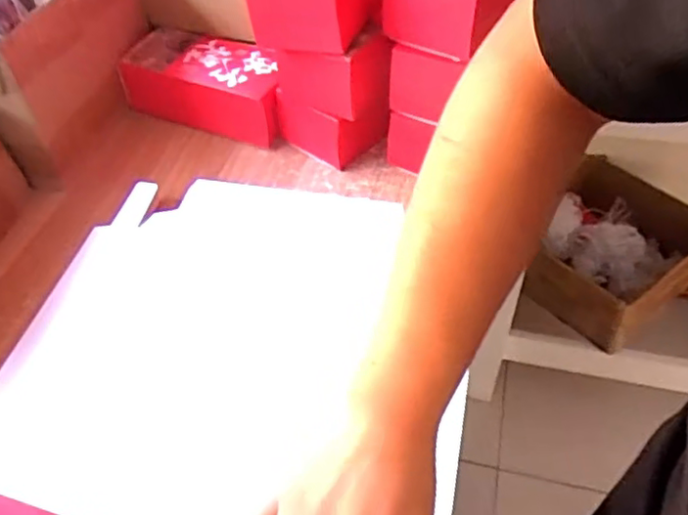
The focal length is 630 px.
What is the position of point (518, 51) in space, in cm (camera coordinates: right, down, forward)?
(8.0, -9.5, 29.5)

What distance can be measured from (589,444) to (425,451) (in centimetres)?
106.6

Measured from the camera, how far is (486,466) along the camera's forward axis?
1252 mm

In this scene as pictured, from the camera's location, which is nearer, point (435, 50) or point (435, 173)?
point (435, 173)

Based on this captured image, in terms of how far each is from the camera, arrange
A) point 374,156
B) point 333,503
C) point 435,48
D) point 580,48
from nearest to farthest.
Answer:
1. point 580,48
2. point 333,503
3. point 435,48
4. point 374,156

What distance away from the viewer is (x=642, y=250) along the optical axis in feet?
4.041

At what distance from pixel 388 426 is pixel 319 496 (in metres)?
0.049

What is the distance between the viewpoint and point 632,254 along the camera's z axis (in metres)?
1.228

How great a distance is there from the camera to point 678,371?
1.207 metres

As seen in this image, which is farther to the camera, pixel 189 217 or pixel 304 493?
pixel 189 217

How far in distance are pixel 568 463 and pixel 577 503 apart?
0.073 m

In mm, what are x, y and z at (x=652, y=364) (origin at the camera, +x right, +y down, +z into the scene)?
(568, 199, 1204)

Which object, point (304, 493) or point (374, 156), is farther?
point (374, 156)

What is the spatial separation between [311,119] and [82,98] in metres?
0.264

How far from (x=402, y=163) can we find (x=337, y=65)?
14.1 cm

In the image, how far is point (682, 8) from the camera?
244 millimetres

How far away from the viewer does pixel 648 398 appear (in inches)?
49.99

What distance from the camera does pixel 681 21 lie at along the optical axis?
0.806 feet

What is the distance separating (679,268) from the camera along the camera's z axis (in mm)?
1149

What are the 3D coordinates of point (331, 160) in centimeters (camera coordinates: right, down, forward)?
(-1.4, -10.2, 66.7)

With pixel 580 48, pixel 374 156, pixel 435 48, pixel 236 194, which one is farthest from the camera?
pixel 374 156

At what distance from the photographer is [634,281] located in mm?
1218

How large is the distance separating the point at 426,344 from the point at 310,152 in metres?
0.395
